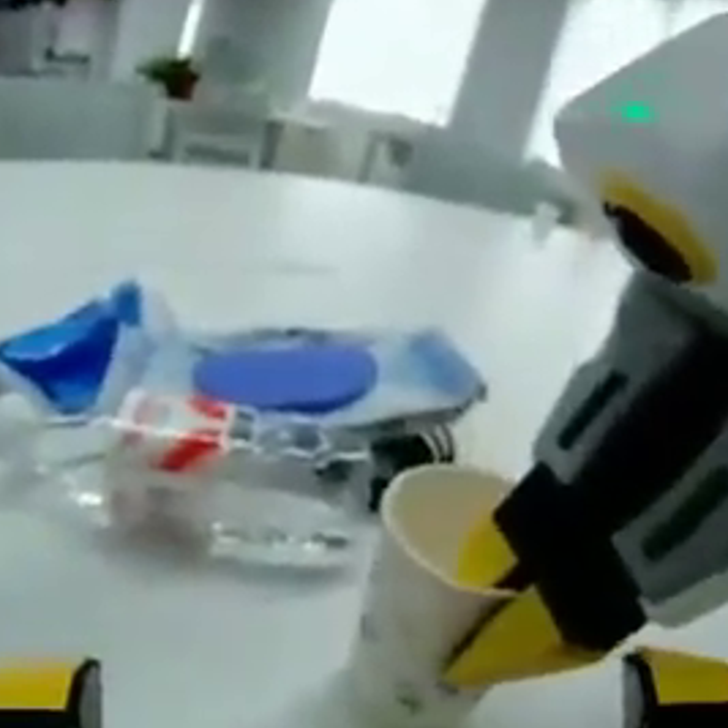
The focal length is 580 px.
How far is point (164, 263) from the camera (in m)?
0.548
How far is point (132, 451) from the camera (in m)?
0.223
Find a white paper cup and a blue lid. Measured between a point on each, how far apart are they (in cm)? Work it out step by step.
White paper cup: pixel (418, 612), depth ≈ 16.0 cm
Blue lid: pixel (309, 380), depth ≈ 33.6 cm
Difference in the image plane ≈ 8.8 cm
Depth difference = 33.6 - 16.0 = 17.6 cm
Total distance = √(difference in the image plane² + depth difference²) = √(8.8² + 17.6²) = 19.7 cm
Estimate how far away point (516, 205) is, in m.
2.819
